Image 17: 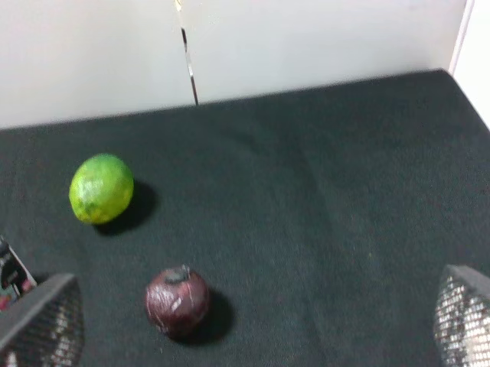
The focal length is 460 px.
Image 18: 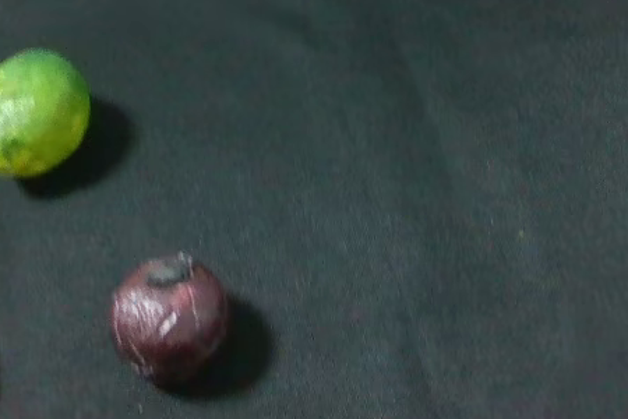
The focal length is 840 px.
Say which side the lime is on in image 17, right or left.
left

